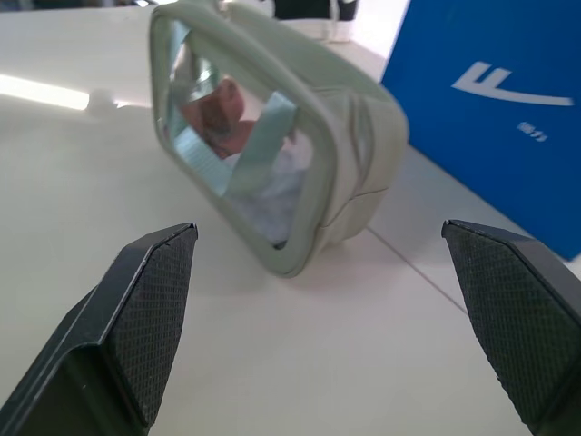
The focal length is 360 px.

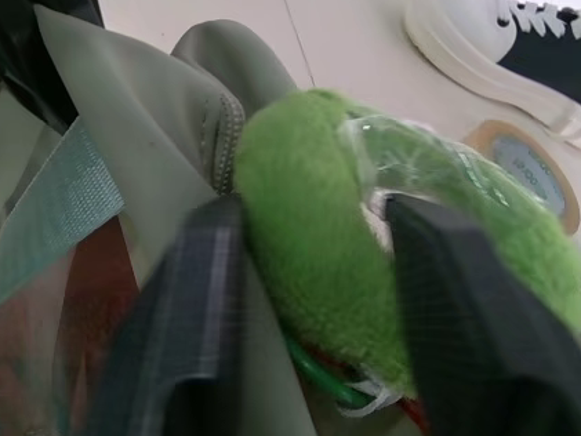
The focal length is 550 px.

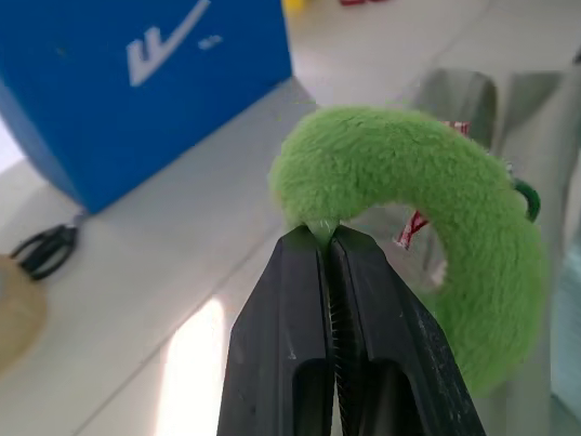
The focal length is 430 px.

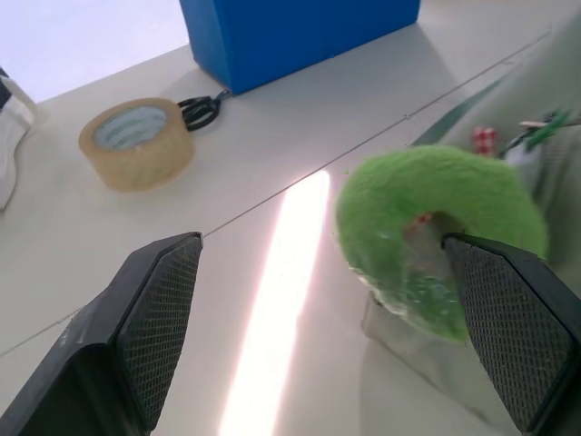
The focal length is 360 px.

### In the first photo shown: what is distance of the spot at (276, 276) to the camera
The spot at (276, 276) lies at roughly 0.30 m from the camera.

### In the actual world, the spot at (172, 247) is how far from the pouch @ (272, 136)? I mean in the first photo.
The distance of the spot at (172, 247) from the pouch @ (272, 136) is about 0.16 m.

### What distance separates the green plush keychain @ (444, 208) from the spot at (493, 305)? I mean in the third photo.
The 3D distance between the green plush keychain @ (444, 208) and the spot at (493, 305) comes to 0.02 m.

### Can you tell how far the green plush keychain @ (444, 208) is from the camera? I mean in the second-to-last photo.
The estimated depth of the green plush keychain @ (444, 208) from the camera is 0.09 m.

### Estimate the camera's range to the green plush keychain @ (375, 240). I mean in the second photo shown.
The camera is separated from the green plush keychain @ (375, 240) by 0.09 m.

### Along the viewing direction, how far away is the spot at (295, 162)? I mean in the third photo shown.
Along the camera's viewing axis, the spot at (295, 162) is 0.09 m out.

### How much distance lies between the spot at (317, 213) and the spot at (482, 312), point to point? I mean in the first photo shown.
The actual distance between the spot at (317, 213) and the spot at (482, 312) is close to 0.16 m.

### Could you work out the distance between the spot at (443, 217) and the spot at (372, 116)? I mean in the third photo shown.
In the real scene, the spot at (443, 217) and the spot at (372, 116) are separated by 0.03 m, point to point.

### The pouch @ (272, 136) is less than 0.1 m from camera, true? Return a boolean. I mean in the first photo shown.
false

